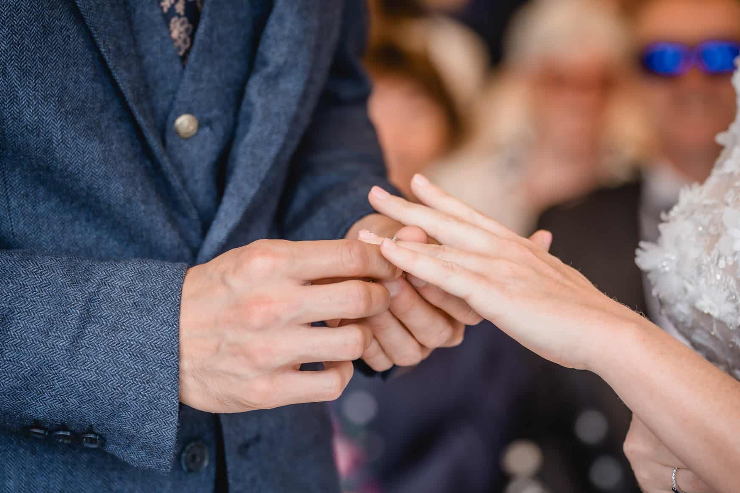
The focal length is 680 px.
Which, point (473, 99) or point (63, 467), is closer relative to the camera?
point (63, 467)

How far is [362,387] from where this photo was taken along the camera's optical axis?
7.00 ft

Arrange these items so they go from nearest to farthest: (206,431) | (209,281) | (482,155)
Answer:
(209,281), (206,431), (482,155)

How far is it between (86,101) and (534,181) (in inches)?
88.7

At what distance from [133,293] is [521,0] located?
2750mm

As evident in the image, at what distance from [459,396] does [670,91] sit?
1.34 m

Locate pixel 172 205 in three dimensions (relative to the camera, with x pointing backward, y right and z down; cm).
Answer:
(-93, -27, -6)

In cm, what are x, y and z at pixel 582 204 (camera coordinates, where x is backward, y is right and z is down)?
(-244, 77, -15)

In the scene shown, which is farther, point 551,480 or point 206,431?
point 551,480

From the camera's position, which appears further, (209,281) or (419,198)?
(419,198)

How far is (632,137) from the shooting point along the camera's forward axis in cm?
292

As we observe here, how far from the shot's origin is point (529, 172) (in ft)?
9.41

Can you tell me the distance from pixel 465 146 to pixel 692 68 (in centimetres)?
92

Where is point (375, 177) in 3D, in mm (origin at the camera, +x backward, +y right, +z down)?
(-1128, 9, -115)

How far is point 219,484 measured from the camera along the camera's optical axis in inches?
38.2

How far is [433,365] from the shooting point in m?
2.13

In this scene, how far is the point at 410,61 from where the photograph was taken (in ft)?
8.14

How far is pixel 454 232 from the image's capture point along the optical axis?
89cm

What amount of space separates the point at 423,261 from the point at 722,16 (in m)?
2.05

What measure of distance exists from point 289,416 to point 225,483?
0.13 metres

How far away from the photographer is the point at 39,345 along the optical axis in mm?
715

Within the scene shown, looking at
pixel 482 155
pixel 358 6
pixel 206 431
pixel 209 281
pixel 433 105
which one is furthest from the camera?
pixel 482 155

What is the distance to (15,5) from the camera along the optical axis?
756 millimetres
